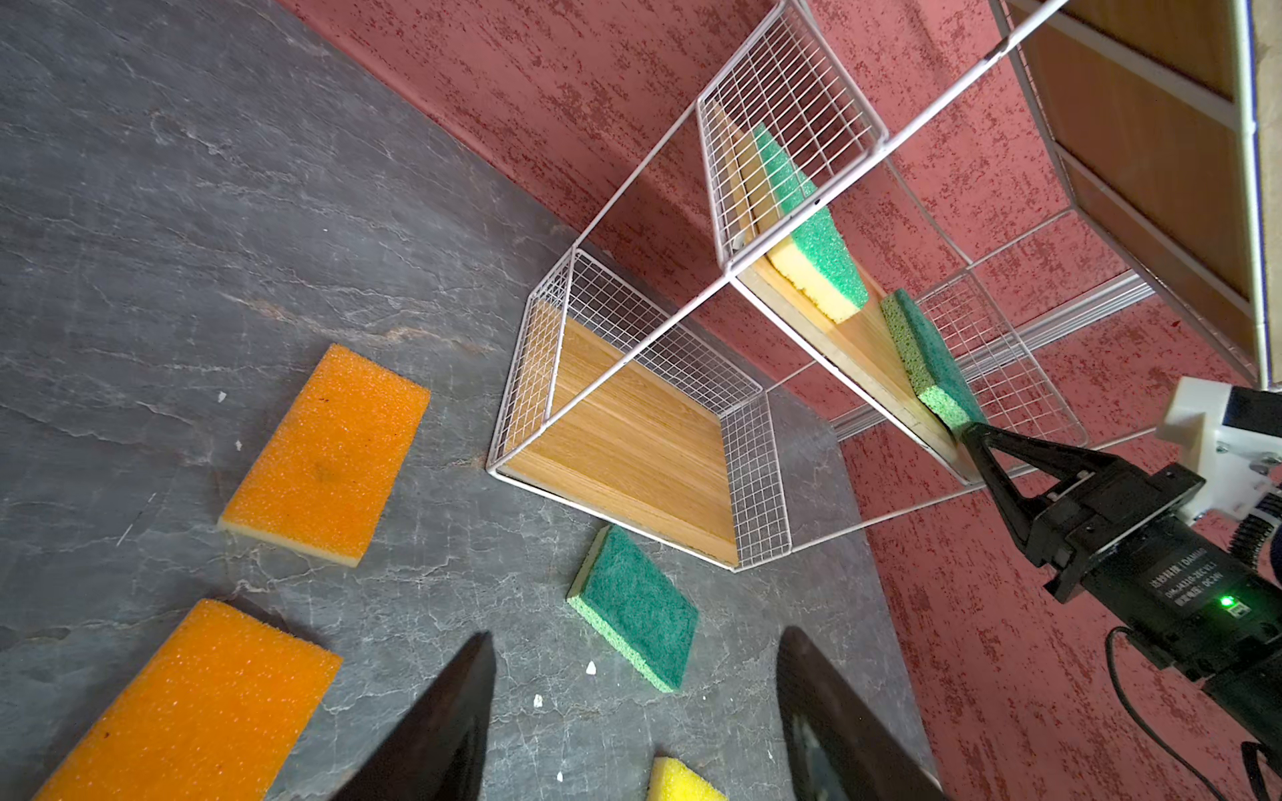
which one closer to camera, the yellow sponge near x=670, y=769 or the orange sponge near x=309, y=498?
the orange sponge
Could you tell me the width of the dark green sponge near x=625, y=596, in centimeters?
approximately 7.3 cm
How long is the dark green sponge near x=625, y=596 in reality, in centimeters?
approximately 11.9 cm
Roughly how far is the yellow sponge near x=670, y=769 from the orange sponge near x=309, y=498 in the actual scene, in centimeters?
approximately 29.8 cm
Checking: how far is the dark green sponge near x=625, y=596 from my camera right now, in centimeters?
approximately 36.5 cm
